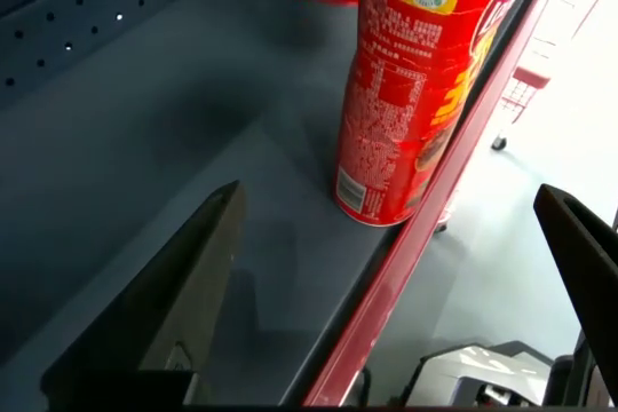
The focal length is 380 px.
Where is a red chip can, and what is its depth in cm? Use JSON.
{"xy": [425, 38], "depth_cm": 13.7}
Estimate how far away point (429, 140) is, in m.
0.19
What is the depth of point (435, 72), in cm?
14.9
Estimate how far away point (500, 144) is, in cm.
157.9
